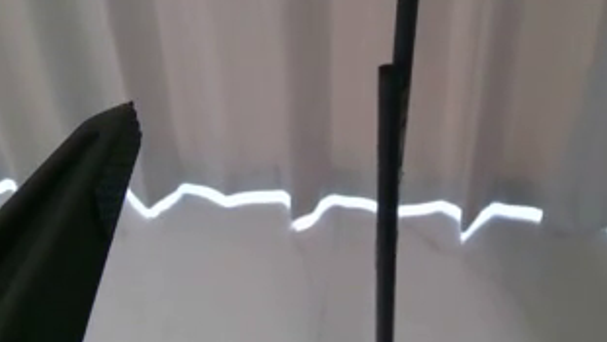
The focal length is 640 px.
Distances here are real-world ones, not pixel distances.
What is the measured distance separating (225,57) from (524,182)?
0.803 meters

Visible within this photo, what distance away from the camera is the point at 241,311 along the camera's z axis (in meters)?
1.408

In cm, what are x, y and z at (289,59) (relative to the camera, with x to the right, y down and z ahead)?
(-3.1, -25.1, 143.4)

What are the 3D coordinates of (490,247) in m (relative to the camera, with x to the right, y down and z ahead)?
(0.453, 0.185, 1.526)

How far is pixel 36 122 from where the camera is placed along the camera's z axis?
1.614 metres

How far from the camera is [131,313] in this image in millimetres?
1415

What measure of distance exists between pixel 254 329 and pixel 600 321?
0.735m

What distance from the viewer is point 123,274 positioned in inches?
59.30

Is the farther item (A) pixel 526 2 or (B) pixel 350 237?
(B) pixel 350 237

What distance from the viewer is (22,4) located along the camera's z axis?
1.414 meters

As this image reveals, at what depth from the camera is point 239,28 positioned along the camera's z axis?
56.52 inches

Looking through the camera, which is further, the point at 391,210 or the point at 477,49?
the point at 477,49

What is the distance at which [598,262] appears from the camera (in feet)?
4.819

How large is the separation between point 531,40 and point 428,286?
1.954 feet

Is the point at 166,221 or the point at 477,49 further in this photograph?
the point at 166,221

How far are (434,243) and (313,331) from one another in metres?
0.388

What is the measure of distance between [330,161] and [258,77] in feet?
0.972

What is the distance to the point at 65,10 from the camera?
1.431 m

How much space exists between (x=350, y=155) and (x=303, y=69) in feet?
0.920

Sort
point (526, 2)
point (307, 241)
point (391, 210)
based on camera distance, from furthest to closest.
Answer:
point (307, 241), point (526, 2), point (391, 210)

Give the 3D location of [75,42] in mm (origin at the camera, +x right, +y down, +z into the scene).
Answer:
(-530, -299, 1478)

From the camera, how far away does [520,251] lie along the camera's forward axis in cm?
150.9

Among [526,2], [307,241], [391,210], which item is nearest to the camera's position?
[391,210]
